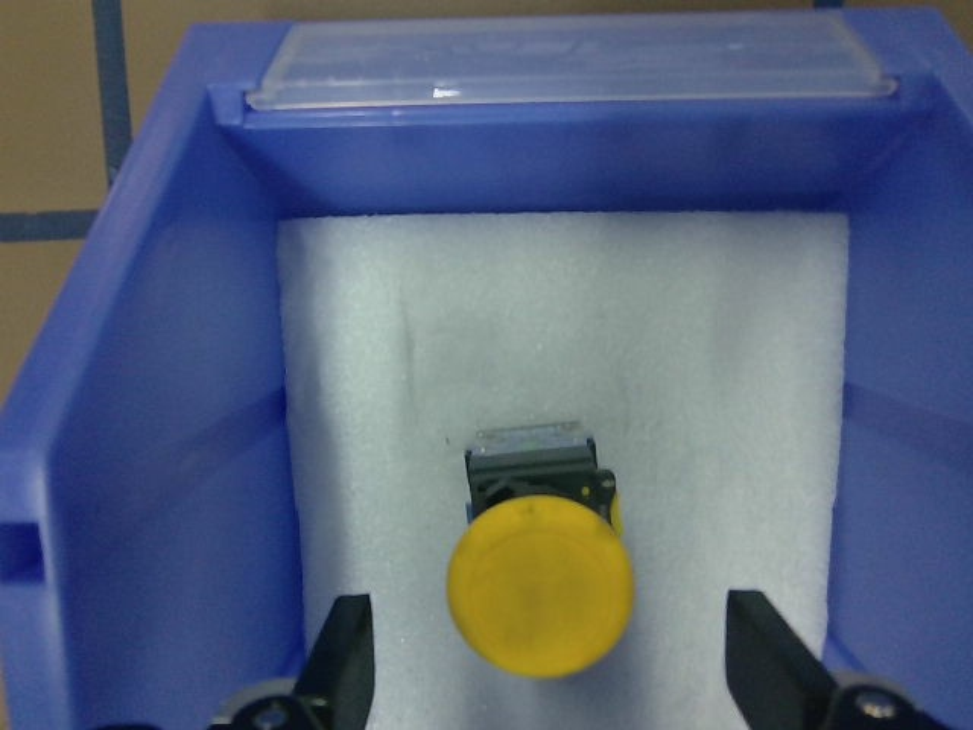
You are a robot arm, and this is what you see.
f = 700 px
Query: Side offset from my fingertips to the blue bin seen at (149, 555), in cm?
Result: left: 8.1 centimetres
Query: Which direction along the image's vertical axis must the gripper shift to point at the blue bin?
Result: up
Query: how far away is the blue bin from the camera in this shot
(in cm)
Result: 14.1 centimetres
